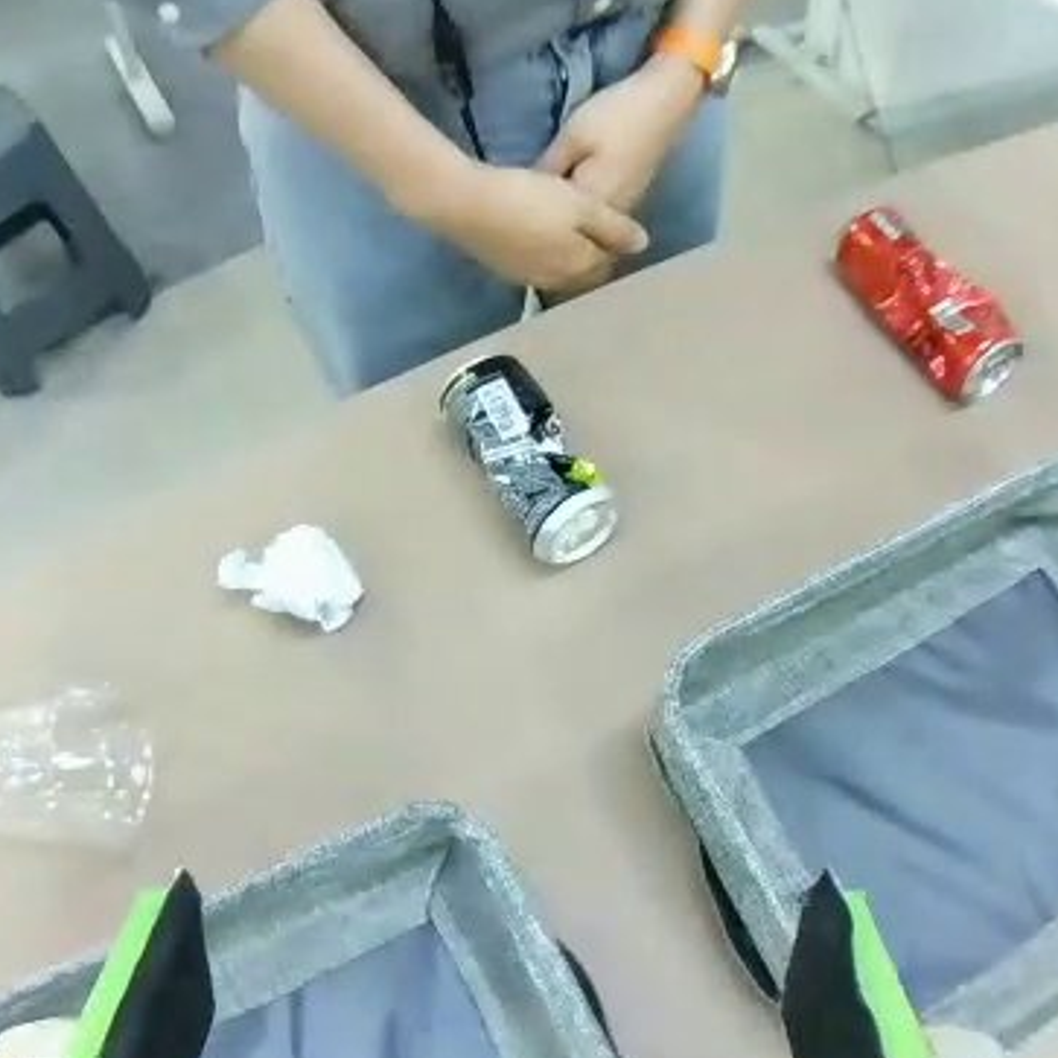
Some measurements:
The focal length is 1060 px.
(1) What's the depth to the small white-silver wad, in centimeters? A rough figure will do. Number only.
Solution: 52
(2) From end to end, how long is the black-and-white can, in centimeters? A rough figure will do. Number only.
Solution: 12
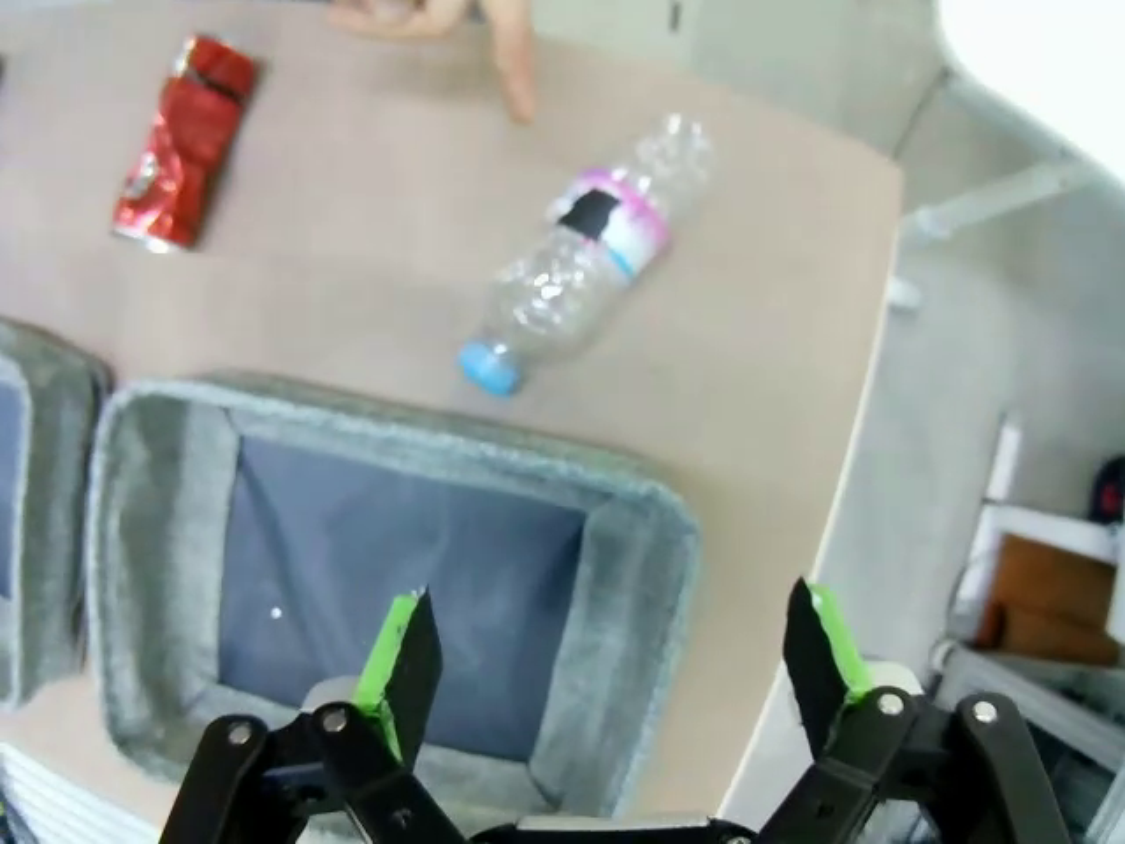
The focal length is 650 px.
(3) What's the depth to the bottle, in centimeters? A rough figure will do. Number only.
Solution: 30
